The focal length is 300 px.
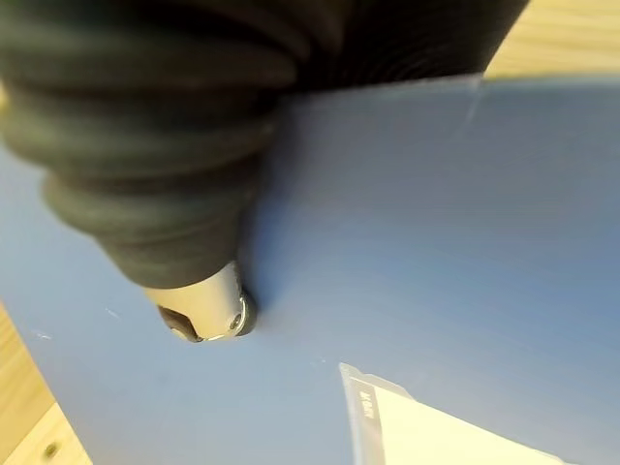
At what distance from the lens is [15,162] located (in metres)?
0.158

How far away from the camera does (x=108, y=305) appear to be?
0.156 meters

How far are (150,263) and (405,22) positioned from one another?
0.082 meters

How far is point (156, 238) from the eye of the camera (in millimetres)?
72

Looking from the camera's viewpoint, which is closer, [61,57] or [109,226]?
[61,57]

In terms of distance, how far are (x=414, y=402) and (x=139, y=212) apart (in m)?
0.144

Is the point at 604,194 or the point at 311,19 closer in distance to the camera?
the point at 311,19

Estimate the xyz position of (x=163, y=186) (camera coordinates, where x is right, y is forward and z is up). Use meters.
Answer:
(-0.028, 0.065, 0.013)

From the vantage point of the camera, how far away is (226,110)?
0.061 metres

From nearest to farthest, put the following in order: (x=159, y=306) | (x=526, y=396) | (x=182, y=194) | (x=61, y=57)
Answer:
(x=61, y=57), (x=182, y=194), (x=159, y=306), (x=526, y=396)

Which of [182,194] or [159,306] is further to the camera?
[159,306]

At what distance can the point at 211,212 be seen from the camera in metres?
0.073

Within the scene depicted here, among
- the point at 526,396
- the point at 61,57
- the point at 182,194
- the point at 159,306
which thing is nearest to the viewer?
the point at 61,57

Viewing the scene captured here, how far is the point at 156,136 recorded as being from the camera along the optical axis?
5.7cm

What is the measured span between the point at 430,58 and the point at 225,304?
0.282 feet

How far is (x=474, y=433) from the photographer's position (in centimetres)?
14.7

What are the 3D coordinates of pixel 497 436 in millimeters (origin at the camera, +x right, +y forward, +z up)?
(97, 145, -90)

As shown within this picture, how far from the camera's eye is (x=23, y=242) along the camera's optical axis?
0.145 meters

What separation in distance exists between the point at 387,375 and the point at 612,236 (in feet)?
0.316

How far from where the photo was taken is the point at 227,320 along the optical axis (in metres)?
0.097

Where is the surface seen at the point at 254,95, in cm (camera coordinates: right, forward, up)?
(-0.9, 6.5, 3.3)
